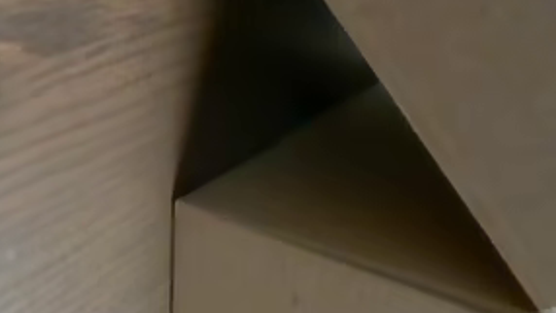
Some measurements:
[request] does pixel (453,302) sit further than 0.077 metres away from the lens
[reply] Yes
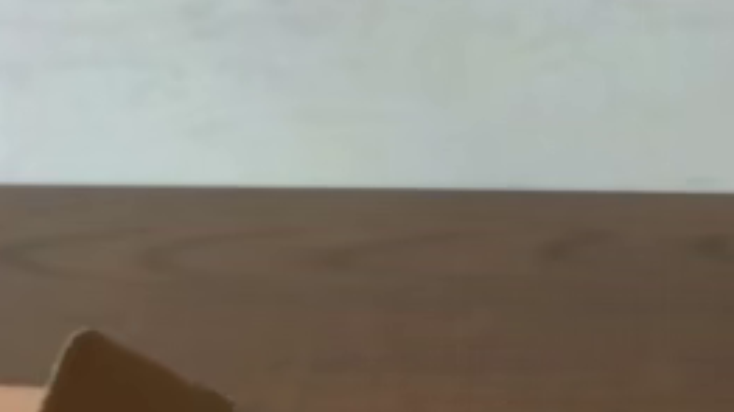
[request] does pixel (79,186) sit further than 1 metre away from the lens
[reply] No
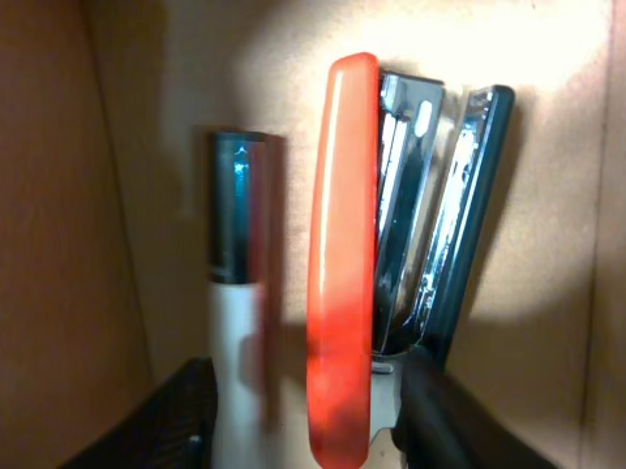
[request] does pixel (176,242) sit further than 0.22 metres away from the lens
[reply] No
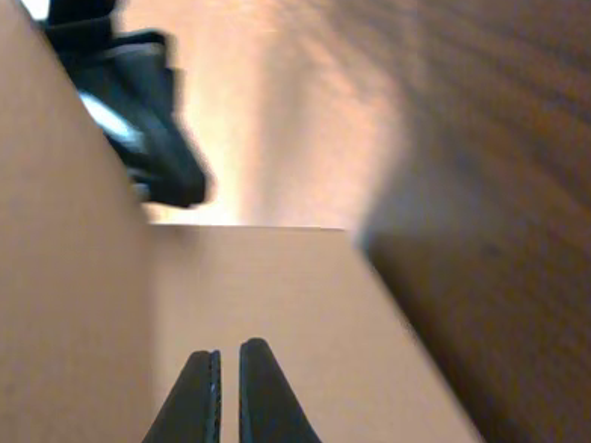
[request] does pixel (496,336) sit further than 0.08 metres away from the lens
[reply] Yes
